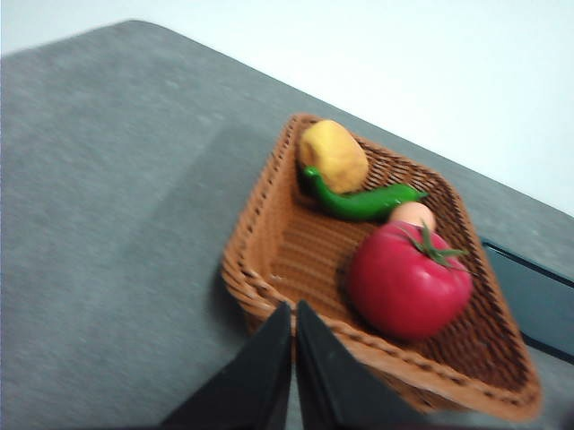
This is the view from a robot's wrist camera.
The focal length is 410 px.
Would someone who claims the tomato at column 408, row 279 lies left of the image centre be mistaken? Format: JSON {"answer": "yes"}
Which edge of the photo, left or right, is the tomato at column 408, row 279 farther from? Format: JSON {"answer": "left"}
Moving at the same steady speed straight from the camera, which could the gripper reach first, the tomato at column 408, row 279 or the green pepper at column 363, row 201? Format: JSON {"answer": "the tomato"}
